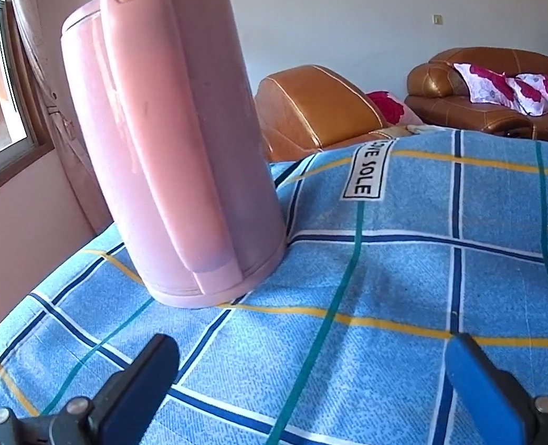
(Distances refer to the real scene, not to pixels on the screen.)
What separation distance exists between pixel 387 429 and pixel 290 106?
1.141 metres

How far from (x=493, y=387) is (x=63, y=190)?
2.254 m

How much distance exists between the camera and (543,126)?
1514 mm

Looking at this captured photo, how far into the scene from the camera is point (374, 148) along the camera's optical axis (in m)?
0.283

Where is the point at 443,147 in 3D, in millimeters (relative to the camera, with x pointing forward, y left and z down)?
(246, -144, -68)

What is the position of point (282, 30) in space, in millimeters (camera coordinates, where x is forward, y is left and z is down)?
(1955, -21, -1337)

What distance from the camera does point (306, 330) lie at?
0.185 metres

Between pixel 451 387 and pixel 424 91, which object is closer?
pixel 451 387

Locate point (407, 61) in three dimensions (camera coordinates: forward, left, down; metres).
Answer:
(2.161, -1.013, -1.301)

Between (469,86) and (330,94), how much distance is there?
1.425 metres

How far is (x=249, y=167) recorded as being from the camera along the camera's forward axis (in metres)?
0.221

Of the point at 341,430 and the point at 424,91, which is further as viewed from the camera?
the point at 424,91

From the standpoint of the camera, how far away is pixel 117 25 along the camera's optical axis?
0.314 feet

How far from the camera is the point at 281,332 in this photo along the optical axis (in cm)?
19.0

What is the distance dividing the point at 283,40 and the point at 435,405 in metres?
2.309

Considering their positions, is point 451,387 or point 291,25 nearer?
point 451,387

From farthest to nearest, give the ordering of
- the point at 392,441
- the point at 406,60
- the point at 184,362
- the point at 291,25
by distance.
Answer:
the point at 406,60 > the point at 291,25 > the point at 184,362 > the point at 392,441

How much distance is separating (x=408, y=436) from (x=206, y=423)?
0.105m

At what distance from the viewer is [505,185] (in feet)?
0.689

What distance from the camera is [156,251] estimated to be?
0.213 m

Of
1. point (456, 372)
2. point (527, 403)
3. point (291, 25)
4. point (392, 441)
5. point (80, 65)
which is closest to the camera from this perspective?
point (527, 403)

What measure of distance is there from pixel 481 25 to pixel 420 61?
0.828 metres

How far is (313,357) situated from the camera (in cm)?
16.9
